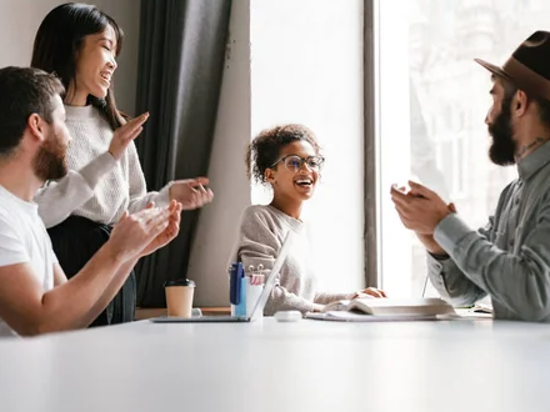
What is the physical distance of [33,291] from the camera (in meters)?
1.97

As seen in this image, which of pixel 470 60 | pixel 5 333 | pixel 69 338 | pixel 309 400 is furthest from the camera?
pixel 470 60

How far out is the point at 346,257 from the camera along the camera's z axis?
13.3 feet

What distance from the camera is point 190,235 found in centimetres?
412

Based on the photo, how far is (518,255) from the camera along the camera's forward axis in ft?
6.40

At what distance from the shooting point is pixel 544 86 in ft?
6.84

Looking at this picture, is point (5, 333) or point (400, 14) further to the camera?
point (400, 14)

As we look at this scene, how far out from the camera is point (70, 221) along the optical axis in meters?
2.64

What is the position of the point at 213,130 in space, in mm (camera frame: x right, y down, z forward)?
(-286, -349, 4132)

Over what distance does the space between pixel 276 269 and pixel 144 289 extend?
2109 mm

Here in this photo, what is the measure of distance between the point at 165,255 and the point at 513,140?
2.24 metres

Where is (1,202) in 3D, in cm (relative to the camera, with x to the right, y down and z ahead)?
(-62, -1, 204)

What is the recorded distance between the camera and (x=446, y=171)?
386 centimetres

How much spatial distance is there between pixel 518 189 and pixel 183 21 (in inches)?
88.4

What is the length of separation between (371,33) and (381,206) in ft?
2.66

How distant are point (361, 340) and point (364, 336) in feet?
0.39

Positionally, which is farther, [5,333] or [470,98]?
[470,98]

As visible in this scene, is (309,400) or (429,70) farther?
(429,70)

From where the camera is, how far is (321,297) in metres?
3.21

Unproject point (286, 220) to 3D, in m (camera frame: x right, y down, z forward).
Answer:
(0.04, 0.05, 3.14)

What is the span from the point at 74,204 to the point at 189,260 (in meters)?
1.72

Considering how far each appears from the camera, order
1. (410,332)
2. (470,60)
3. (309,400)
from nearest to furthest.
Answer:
(309,400), (410,332), (470,60)

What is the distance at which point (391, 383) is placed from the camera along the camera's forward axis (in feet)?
2.30
